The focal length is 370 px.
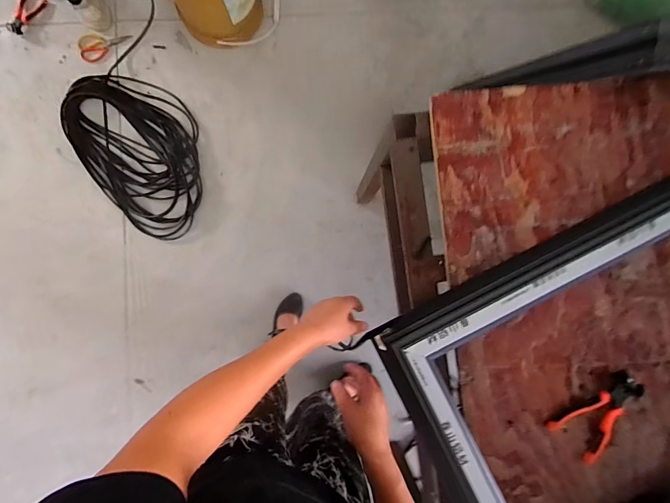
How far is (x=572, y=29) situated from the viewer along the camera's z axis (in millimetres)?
1354

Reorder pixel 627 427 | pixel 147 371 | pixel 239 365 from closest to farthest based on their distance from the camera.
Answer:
pixel 239 365, pixel 627 427, pixel 147 371

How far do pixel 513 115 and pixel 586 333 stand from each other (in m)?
0.42

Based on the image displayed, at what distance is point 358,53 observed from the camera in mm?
1396

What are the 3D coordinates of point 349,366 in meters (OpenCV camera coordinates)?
(0.023, 0.187, 0.597)

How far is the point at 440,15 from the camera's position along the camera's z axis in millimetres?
1449

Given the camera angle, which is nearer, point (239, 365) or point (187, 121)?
point (239, 365)

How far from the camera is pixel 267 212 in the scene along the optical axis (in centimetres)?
135.9

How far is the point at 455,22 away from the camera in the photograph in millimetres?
1448

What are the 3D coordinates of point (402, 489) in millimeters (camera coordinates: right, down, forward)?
(87, 306, 470)

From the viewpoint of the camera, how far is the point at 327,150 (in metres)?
1.39

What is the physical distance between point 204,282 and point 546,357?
111.7cm

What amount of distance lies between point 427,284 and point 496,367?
0.607ft

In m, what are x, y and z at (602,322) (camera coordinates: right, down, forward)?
(0.484, 0.129, 0.661)

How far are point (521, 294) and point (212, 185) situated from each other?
1.14m

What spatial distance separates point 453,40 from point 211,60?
946 mm

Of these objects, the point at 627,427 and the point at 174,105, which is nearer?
the point at 627,427

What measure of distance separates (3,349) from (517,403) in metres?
1.69

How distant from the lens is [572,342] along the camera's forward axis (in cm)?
65.1

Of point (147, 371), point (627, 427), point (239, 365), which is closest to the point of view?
point (239, 365)

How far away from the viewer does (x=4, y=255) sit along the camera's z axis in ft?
4.40

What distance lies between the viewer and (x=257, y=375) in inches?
17.75

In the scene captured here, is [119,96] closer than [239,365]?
No
